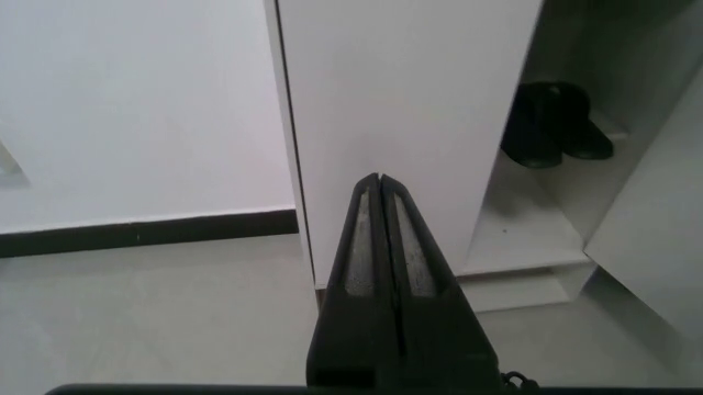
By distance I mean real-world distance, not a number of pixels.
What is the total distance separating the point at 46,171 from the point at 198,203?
0.775 ft

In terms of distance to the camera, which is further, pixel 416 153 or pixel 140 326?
pixel 140 326

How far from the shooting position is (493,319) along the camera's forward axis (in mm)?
585

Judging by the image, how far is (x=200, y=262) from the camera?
0.676 m

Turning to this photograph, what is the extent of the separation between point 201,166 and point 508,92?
1.605ft

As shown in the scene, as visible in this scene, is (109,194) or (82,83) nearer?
(82,83)

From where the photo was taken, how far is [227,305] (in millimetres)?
610

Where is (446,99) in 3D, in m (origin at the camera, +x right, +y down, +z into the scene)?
(0.084, -0.091, 0.320)

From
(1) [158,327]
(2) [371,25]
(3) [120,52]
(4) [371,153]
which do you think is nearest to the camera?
(2) [371,25]

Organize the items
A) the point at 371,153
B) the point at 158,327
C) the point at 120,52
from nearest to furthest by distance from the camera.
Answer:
the point at 371,153, the point at 120,52, the point at 158,327

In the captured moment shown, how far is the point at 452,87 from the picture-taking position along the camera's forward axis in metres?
0.314

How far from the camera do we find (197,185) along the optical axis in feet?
2.093

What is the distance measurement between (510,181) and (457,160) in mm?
342

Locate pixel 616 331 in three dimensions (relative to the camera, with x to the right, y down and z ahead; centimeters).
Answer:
(41.9, 20.6, 57.0)

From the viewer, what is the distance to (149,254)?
694 mm

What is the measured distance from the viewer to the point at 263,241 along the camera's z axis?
0.711 m

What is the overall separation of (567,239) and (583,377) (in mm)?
199

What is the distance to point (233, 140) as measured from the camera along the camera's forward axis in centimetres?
58.8

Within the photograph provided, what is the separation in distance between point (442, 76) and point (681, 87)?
280 mm

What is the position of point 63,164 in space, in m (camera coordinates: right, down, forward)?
(-0.468, -0.062, 0.582)

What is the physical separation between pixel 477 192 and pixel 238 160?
39.6cm

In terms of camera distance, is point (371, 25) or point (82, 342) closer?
point (371, 25)

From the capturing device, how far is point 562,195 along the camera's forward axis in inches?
23.19
